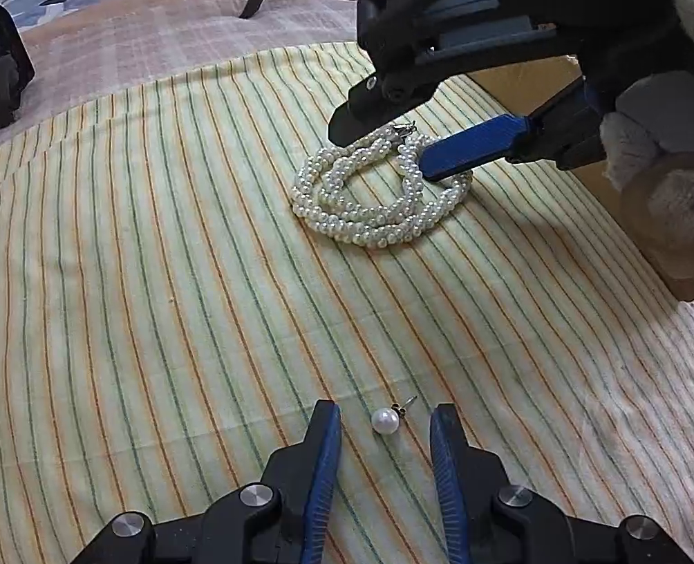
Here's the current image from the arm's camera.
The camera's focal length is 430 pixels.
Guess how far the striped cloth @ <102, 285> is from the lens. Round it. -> Approximately 14 cm
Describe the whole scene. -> A striped cloth is spread over a surface, with a coiled string of white pearl-like beads and a single pearl stud earring lying on it. Black gripper fingers with blue pads frame the earring, and another black and blue gripper reaches toward the beads. A brown box-like object is at the right and a pale pinkish fabric is in the background.
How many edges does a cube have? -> A cube has 12 edges.
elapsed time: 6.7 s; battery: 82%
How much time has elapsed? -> 6.7 s
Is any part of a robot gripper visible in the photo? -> Yes, parts of a robot gripper can be seen.
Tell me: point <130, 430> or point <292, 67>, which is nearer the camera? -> Point <130, 430>
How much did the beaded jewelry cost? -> Can't tell from the photo.
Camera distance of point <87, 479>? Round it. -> Approximately 10 cm
